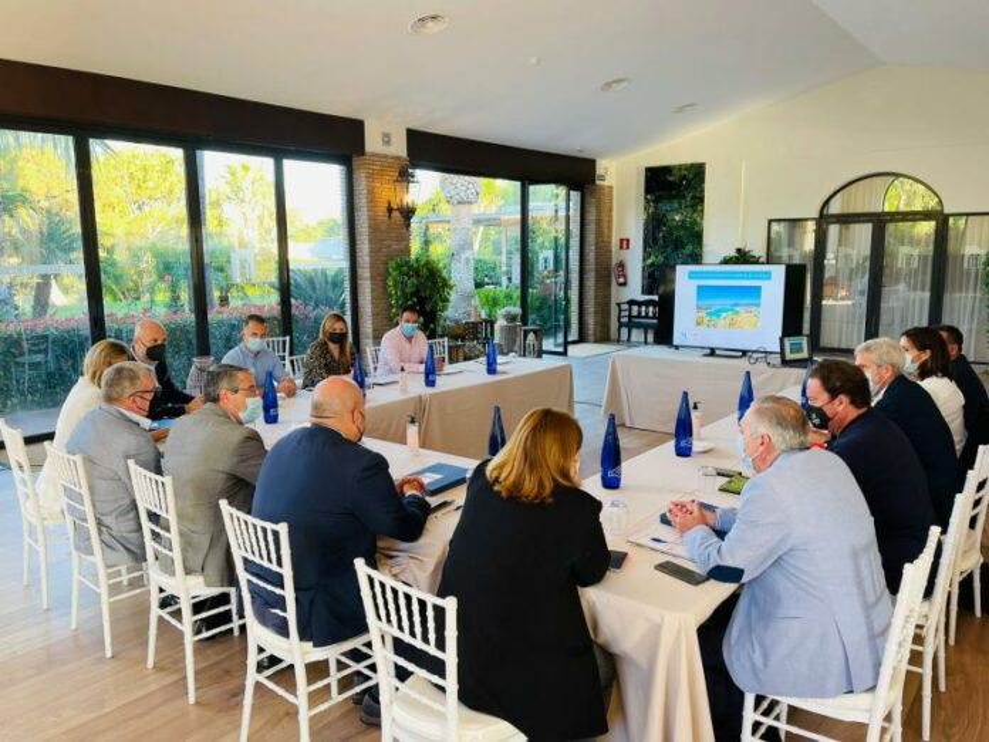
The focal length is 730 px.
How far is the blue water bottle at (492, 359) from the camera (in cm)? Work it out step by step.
Edges: (492, 338), (492, 375)
Real size ≈ 29.1 cm
Size in pixels = 375 − 338 = 37 px
Distance = focal length × real size ÷ size in pixels = 730 × 29.1 ÷ 37 = 574.1 cm
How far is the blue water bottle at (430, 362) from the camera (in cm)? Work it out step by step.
Edges: (430, 343), (430, 387)
Real size ≈ 32.3 cm
Size in pixels = 387 − 343 = 44 px
Distance = focal length × real size ÷ size in pixels = 730 × 32.3 ÷ 44 = 535.9 cm
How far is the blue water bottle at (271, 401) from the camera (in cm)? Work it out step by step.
Edges: (268, 371), (270, 424)
Real size ≈ 30.3 cm
Size in pixels = √((270 − 268)² + (424 − 371)²) = 53 px
Distance = focal length × real size ÷ size in pixels = 730 × 30.3 ÷ 53 = 417.3 cm
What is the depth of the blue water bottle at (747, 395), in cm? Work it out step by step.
Edges: (747, 370), (739, 421)
Real size ≈ 29.1 cm
Size in pixels = √((747 − 739)² + (421 − 370)²) = 52 px
Distance = focal length × real size ÷ size in pixels = 730 × 29.1 ÷ 52 = 408.5 cm
